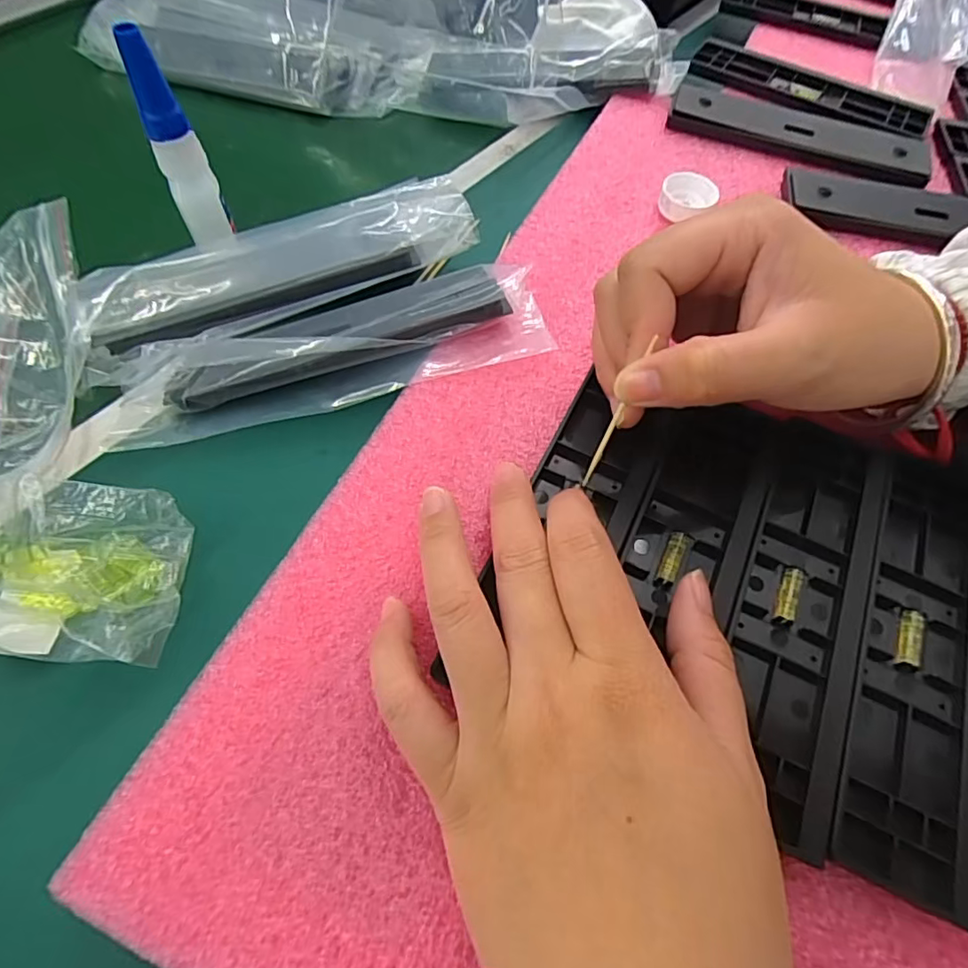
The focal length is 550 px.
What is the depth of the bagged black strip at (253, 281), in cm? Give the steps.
Edges: (86, 334), (459, 191)
Actual size ≈ 19.8 cm
Size in the image = √((459 - 86)² + (334 - 191)²) = 399 px
Distance from the camera = focal length · actual size / size in the image = 550 · 19.8 / 399 = 27.3 cm
